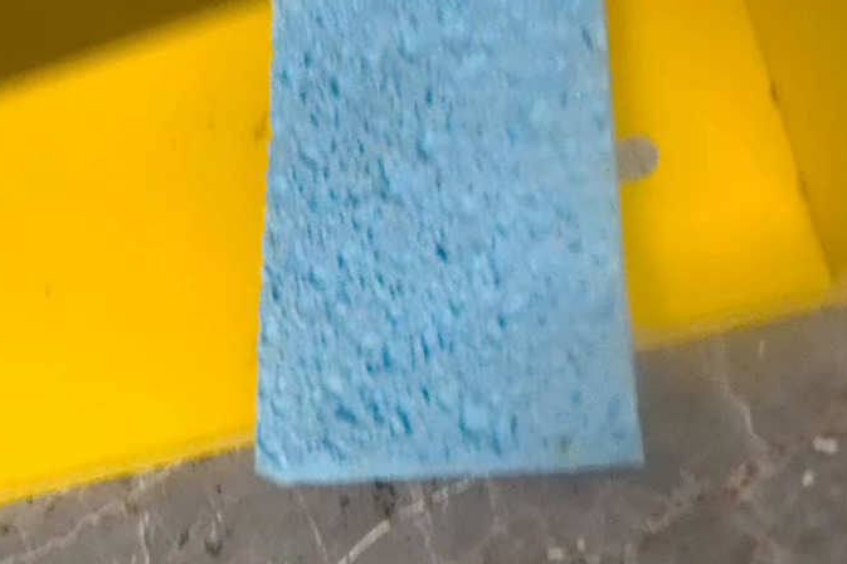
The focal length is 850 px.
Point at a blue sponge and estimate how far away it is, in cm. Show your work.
Location: (447, 353)
Edge pixels: (266, 199), (613, 171)
Size in pixels = √((613 − 266)² + (199 − 171)²) = 348 px
Physical size ≈ 7.3 cm
Distance from the camera = focal length × physical size / size in pixels = 850 × 7.3 / 348 = 17.8 cm
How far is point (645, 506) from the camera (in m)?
0.174
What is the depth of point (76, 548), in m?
0.204
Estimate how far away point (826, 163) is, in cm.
15.6
